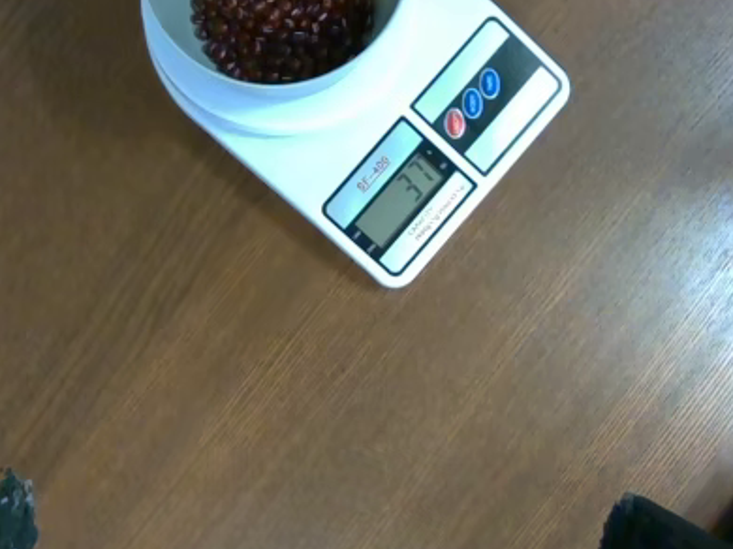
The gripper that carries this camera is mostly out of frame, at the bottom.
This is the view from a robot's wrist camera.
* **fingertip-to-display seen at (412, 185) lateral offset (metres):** 0.045 to the right
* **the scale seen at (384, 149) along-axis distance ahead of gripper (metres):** 0.260
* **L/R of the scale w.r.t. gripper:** right
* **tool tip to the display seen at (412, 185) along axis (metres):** 0.254
